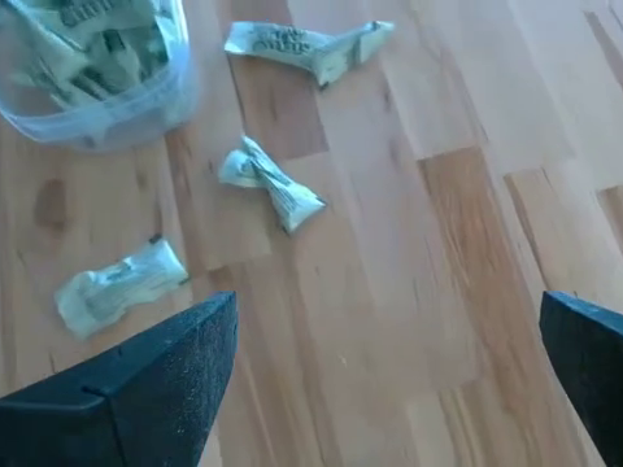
What's the camera depth reading for the packet at (249,170)? 0.219 meters
Which horizontal and vertical shift centers the end effector on the packet at (249,170)? 0.065 meters left, 0.010 meters up
